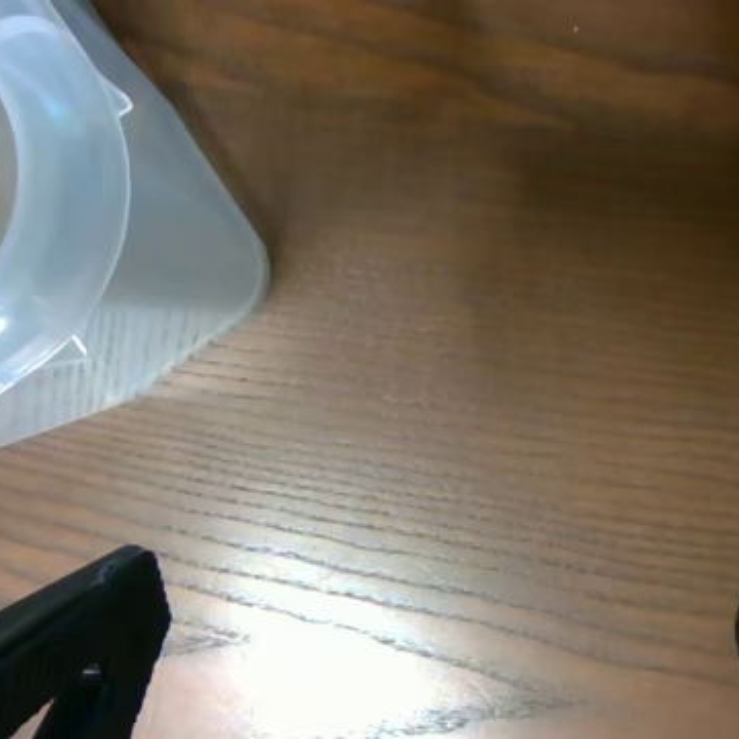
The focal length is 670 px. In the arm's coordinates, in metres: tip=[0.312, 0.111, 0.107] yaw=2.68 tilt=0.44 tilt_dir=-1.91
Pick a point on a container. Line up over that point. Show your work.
Container: pixel (89, 239)
Going straight down, the gripper lands at: (463, 478)
Offset right in the picture ≈ -0.046 m
Offset up in the picture ≈ 0.051 m
Picture right, in the arm's axes = (cos(yaw), sin(yaw)) = (cos(2.68), sin(2.68)) = (-0.895, 0.445)
Picture up, in the arm's axes = (-sin(yaw), cos(yaw)) = (-0.445, -0.895)
Move = offset right * picture right + offset up * picture up = -0.046 * (-0.895, 0.445) + 0.051 * (-0.445, -0.895) = (0.018, -0.066) m
New position = tip + move = (0.312, 0.111) + (0.018, -0.066) = (0.330, 0.045) m
Distance to move = sqrt(0.018^2 + (-0.066)^2) = 0.068 m
Lined up already (within 0.02 m)? 0.068 >= 0.02, so no
